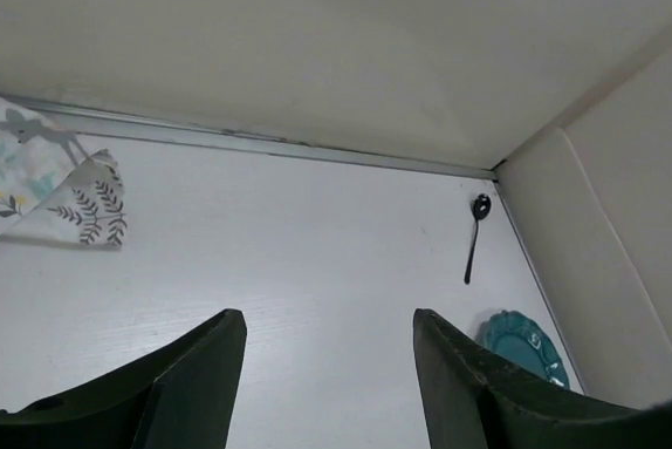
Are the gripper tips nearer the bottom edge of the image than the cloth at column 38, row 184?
Yes.
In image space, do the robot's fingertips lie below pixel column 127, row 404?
No.
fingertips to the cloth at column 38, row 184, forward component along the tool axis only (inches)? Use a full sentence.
Along the tool axis, the cloth at column 38, row 184 sits beyond the tool tip by 9.9 inches.
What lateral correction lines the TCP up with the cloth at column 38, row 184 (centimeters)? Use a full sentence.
The left/right displacement of the cloth at column 38, row 184 relative to the tool tip is 28.5 centimeters to the left.
